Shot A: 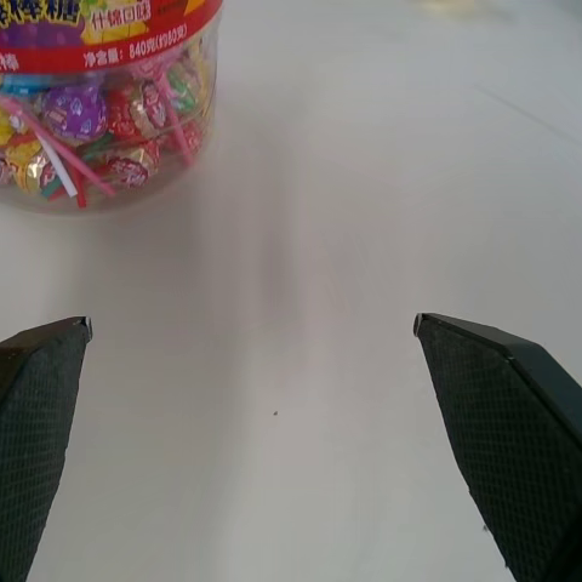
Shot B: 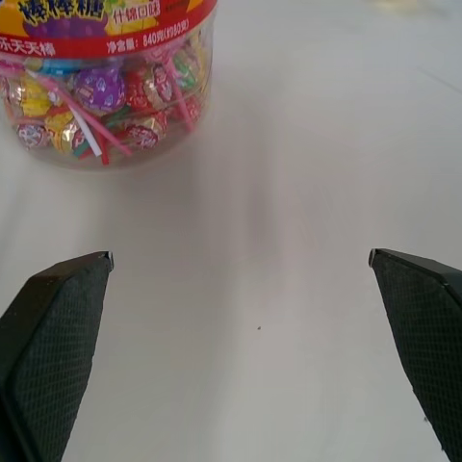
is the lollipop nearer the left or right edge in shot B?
left
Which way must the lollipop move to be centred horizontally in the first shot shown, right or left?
right
